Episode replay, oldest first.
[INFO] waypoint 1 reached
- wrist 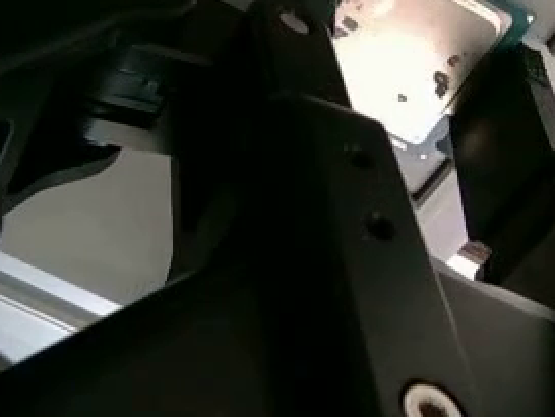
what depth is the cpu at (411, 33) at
139mm
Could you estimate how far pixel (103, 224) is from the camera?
192mm
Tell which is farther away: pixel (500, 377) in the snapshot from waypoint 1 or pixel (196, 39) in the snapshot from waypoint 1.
pixel (196, 39) in the snapshot from waypoint 1
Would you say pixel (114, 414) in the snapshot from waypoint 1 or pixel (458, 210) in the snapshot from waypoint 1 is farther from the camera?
pixel (458, 210) in the snapshot from waypoint 1
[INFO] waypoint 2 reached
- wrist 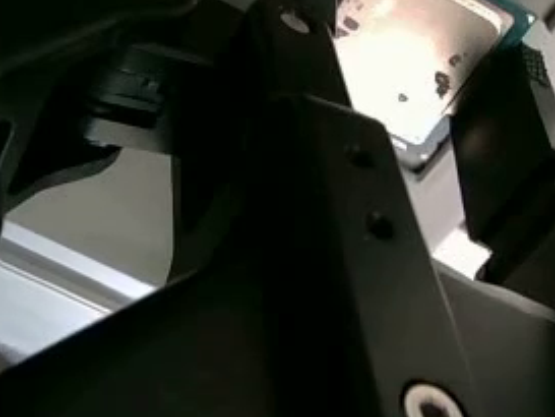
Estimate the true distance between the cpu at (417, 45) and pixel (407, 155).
31mm
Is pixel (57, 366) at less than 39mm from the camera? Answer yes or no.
no
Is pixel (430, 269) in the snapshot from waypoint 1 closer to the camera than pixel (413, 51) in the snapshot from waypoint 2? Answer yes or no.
yes
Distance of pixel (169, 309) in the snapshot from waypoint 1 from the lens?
77mm
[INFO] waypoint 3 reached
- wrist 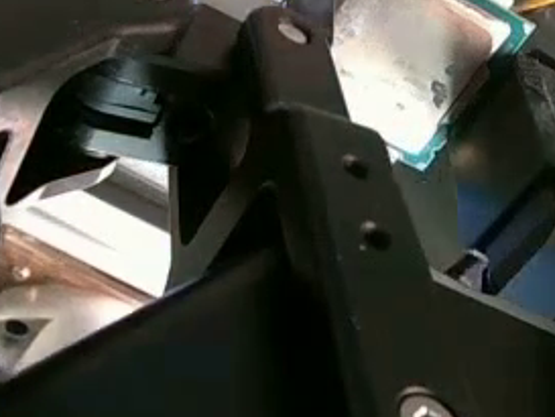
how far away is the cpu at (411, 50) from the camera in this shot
144mm
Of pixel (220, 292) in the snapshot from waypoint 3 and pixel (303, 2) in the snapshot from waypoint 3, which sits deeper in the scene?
pixel (303, 2) in the snapshot from waypoint 3
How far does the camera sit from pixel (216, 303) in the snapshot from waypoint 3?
77mm
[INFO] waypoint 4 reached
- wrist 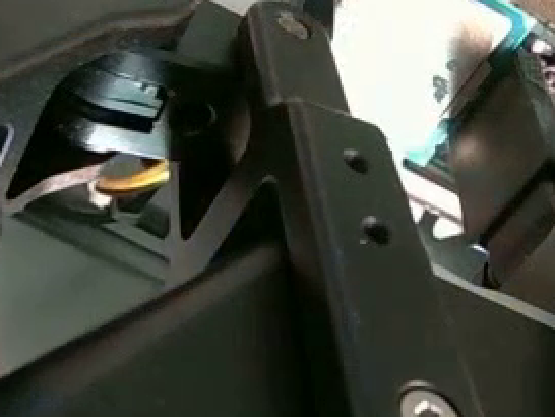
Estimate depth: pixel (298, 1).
124mm
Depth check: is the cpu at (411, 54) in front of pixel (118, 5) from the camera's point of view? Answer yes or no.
no
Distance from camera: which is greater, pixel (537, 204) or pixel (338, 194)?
pixel (537, 204)
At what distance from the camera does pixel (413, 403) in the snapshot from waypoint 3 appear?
67mm
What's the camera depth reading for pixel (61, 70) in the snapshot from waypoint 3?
92mm
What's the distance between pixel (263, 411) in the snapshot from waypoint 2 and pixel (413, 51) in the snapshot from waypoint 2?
90mm
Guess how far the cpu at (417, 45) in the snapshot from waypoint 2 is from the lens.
144mm
